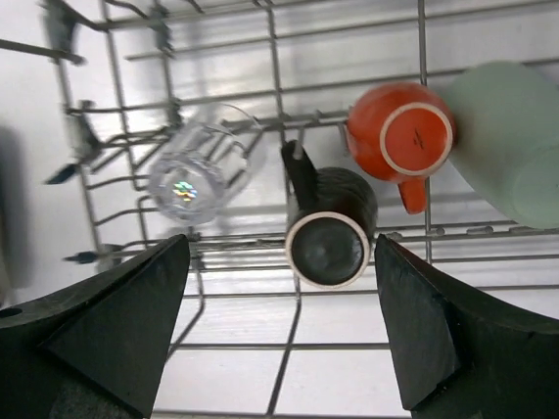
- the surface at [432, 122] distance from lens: 20 centimeters
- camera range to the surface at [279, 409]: 42 centimeters
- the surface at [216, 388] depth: 42 centimeters
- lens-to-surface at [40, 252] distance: 42 centimeters
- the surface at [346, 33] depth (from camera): 30 centimeters
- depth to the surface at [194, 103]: 34 centimeters
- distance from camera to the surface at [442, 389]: 8 centimeters
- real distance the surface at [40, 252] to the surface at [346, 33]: 38 centimeters
